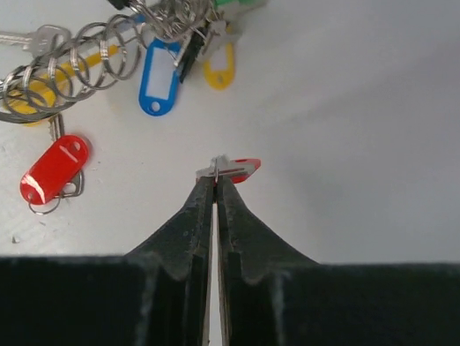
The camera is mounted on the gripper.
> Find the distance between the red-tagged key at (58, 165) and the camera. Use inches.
9.0 in
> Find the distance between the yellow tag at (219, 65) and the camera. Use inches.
9.6 in
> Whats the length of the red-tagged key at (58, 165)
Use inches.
1.9 in
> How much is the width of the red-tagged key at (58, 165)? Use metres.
0.022 m
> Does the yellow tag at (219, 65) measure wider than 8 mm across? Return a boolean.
true
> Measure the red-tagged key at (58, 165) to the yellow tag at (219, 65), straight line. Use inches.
4.6 in
